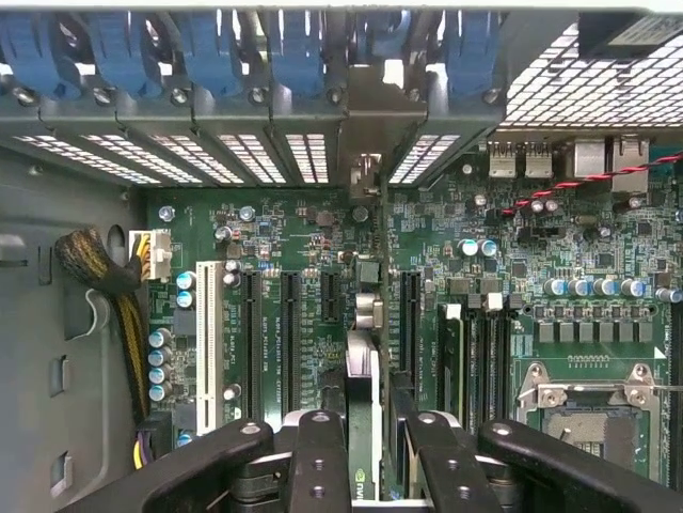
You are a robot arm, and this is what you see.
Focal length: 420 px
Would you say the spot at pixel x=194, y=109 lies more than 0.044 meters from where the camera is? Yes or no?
Yes

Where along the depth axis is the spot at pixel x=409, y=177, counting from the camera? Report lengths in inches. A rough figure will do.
8 inches

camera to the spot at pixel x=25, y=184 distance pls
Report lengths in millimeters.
141 millimeters

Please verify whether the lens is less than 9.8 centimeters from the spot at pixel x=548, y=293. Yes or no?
No

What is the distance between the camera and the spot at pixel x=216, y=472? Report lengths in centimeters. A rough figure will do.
9 centimeters

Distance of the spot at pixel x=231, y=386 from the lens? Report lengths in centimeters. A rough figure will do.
21 centimeters

